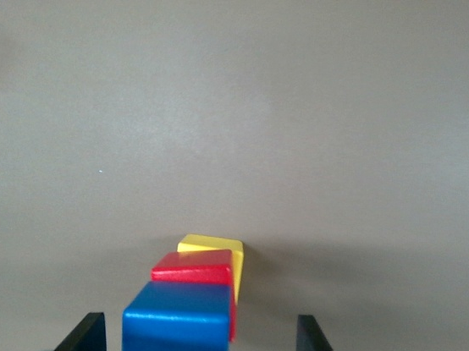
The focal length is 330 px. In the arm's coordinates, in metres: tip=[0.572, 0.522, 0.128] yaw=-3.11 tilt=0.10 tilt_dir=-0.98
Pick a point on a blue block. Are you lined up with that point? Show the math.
Blue block: at (176, 323)
Where the gripper would land: (204, 323)
Gap right in the picture: about -0.011 m
Gap up in the picture: about 0.006 m
Picture right, in the arm's axes = (cos(yaw), sin(yaw)) = (cos(-3.11), sin(-3.11)) = (-1.000, -0.032)
Picture up, in the arm's axes = (-sin(yaw), cos(yaw)) = (0.032, -1.000)
Move = gap right * picture right + gap up * picture up = -0.011 * (-1.000, -0.032) + 0.006 * (0.032, -1.000) = (0.011, -0.006) m
New position = tip + move = (0.572, 0.522) + (0.011, -0.006) = (0.583, 0.516) m
Distance to move = sqrt(0.011^2 + (-0.006)^2) = 0.013 m
Lined up (within 0.02 m)? 0.013 < 0.02, so yes
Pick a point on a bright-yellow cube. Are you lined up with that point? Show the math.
Bright-yellow cube: at (193, 241)
Where the gripper would land: (204, 323)
Gap right in the picture: about -0.020 m
Gap up in the picture: about 0.028 m
Picture right, in the arm's axes = (cos(yaw), sin(yaw)) = (cos(-3.11), sin(-3.11)) = (-1.000, -0.032)
Picture up, in the arm's axes = (-sin(yaw), cos(yaw)) = (0.032, -1.000)
Move = gap right * picture right + gap up * picture up = -0.020 * (-1.000, -0.032) + 0.028 * (0.032, -1.000) = (0.021, -0.027) m
New position = tip + move = (0.572, 0.522) + (0.021, -0.027) = (0.593, 0.495) m
Distance to move = sqrt(0.021^2 + (-0.027)^2) = 0.034 m
Lined up (within 0.02 m)? 0.034 >= 0.02, so no
